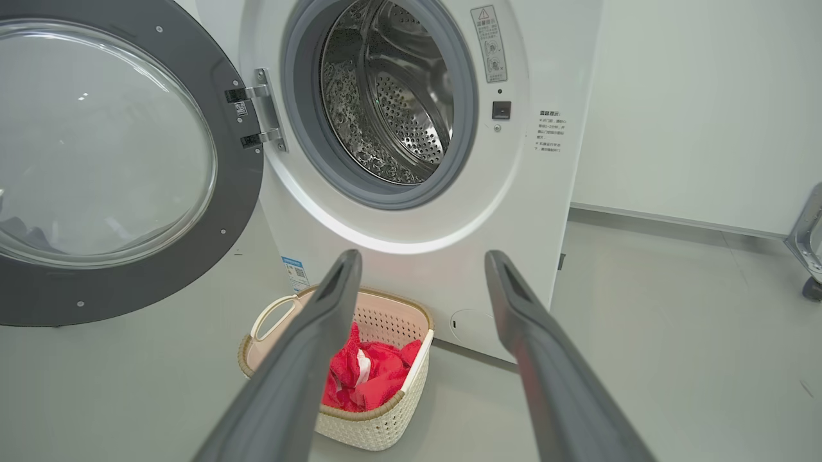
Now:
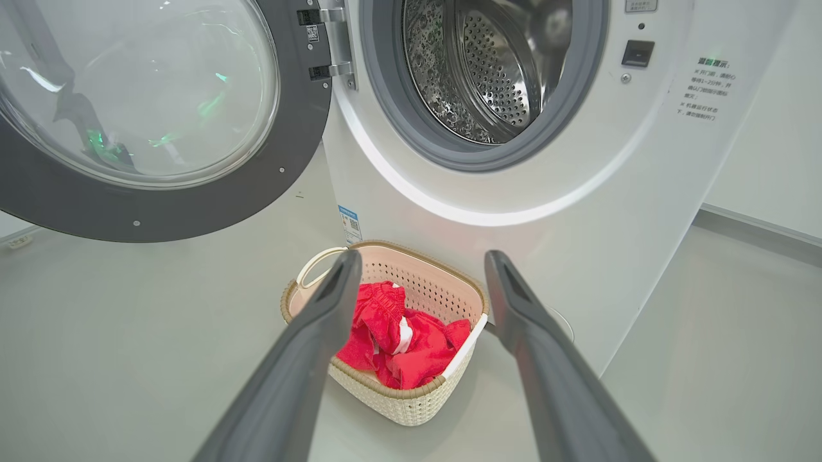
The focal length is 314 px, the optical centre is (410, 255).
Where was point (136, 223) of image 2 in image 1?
[80, 303]
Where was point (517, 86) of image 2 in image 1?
[429, 130]
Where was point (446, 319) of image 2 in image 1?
[400, 344]
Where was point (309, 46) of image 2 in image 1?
[239, 119]
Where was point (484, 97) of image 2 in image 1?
[403, 142]
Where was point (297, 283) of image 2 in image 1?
[251, 337]
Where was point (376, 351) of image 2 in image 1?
[339, 388]
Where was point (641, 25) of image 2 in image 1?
[499, 91]
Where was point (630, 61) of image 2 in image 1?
[498, 116]
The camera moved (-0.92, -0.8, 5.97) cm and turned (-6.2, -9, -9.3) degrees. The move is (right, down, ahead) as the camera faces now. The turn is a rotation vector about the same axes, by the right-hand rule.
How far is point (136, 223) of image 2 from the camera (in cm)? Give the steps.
Same point in image 1: (80, 303)
Lens distortion: too large to triangulate
Estimated depth ≈ 38.6 cm
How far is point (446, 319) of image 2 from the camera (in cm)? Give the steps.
Same point in image 1: (400, 344)
Lens distortion: small
Corrected for the turn = (400, 344) rotated by (6.2, 9, 9.3) degrees = (438, 310)
Disparity in y = 310 - 319 = -9 px, too small to triangulate
Estimated depth ≈ 55.8 cm
